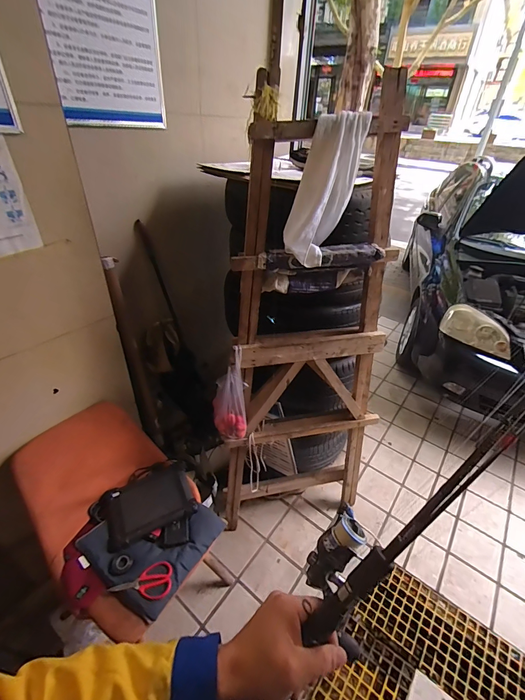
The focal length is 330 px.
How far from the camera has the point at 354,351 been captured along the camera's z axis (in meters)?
1.246

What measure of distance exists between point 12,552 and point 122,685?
1340 millimetres

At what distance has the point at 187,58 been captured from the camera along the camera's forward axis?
115.4 centimetres

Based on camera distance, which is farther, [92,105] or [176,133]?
[176,133]

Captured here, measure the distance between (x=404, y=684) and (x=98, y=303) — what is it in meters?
1.774

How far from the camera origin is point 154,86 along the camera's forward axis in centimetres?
110.0

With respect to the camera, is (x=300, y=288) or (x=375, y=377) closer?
(x=300, y=288)

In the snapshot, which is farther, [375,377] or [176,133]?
[375,377]

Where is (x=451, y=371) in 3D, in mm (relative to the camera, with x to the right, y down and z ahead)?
(1226, 142, 2121)

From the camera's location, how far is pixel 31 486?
3.556 feet

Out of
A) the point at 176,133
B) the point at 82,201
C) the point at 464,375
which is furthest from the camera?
the point at 464,375

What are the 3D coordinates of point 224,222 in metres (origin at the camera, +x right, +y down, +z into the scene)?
(-0.180, -0.598, 1.533)

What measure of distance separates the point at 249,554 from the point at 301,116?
2188 millimetres

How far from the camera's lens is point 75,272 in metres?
0.977

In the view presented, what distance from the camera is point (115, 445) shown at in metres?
1.229

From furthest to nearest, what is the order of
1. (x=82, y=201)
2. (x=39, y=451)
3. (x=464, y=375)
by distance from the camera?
(x=464, y=375)
(x=39, y=451)
(x=82, y=201)

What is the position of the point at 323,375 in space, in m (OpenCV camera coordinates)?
(0.245, 0.101, 1.306)

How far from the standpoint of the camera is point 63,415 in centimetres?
126.5

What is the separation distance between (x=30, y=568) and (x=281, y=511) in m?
1.130

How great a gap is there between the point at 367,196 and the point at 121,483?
55.32 inches

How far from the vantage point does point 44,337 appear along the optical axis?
1.027m

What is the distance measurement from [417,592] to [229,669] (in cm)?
150.6

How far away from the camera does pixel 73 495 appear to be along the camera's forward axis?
3.861 feet
